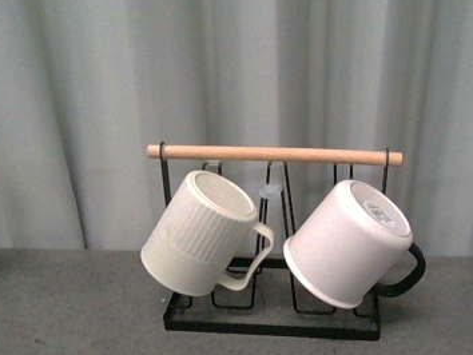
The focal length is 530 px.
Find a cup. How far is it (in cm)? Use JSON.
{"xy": [210, 216], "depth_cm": 46.7}
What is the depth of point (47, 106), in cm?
60.9
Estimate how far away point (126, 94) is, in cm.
59.0
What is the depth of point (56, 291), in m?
0.617
